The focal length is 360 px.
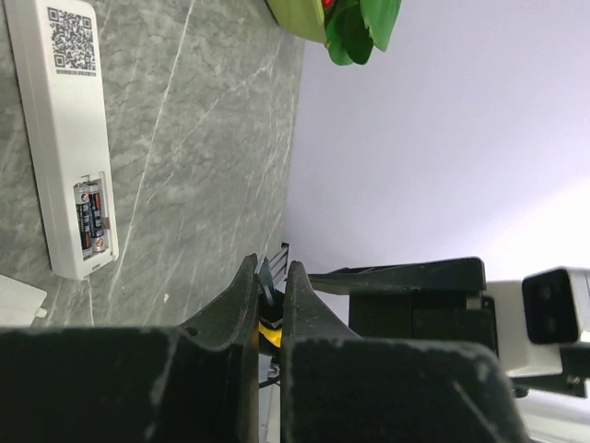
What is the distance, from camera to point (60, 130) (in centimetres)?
18.0

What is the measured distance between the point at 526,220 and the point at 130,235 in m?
0.68

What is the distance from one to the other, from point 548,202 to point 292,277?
71.0cm

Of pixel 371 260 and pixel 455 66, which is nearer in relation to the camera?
pixel 455 66

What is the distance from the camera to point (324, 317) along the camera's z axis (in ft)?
0.28

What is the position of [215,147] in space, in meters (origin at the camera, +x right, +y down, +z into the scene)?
(-0.085, -0.083, 0.391)

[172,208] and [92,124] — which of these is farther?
[172,208]

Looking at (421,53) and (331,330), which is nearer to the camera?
(331,330)

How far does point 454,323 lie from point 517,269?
1.855 feet

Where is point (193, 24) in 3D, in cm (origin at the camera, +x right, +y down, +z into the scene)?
(-8.7, -17.2, 30.9)

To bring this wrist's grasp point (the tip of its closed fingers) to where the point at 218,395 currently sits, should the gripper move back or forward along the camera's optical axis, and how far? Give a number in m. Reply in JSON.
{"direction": "back", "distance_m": 0.098}

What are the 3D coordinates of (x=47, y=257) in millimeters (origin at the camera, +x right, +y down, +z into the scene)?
(-144, 20, 209)

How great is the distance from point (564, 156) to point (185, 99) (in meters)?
0.65

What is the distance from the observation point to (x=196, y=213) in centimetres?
37.7

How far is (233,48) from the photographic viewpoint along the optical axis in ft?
1.29

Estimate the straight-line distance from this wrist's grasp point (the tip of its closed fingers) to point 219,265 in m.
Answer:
0.32

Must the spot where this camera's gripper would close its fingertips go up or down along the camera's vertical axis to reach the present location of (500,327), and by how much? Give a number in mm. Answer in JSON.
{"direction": "down", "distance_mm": 48}

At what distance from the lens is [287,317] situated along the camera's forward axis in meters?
0.09

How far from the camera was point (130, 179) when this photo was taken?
0.27 m

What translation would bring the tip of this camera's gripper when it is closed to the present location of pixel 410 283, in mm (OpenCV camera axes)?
(81, 21, 82)

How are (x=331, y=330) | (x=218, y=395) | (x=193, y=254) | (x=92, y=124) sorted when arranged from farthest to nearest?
(x=193, y=254) → (x=92, y=124) → (x=331, y=330) → (x=218, y=395)

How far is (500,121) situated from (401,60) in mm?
208

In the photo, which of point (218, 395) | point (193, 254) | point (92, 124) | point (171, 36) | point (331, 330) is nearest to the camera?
point (218, 395)

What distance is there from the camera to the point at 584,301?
188 mm

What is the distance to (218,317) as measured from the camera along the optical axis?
0.279ft

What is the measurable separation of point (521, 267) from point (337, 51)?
0.54m

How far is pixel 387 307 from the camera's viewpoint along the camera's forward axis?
0.25 metres
